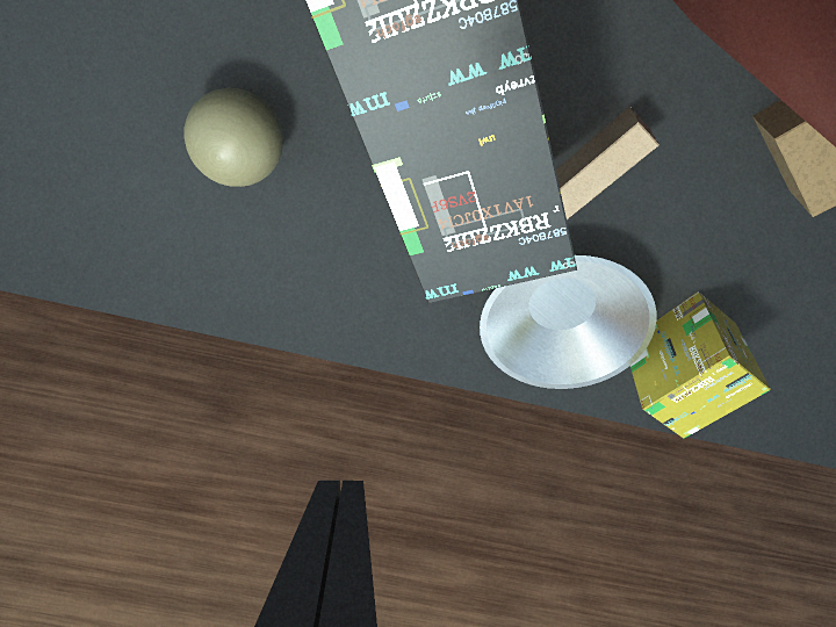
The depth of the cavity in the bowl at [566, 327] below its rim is 2.7 cm.
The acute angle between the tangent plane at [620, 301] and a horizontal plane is 40°.
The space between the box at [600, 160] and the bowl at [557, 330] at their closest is 2.4 cm.
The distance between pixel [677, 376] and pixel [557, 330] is 9.3 cm.
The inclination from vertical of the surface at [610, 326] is 51°.
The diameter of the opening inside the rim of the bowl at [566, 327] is 11.3 cm.
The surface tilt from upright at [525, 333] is 51°.
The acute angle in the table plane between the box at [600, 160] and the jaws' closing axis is 49°.
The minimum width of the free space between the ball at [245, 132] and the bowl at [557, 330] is 16.3 cm.
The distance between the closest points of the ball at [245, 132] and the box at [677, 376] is 28.9 cm.
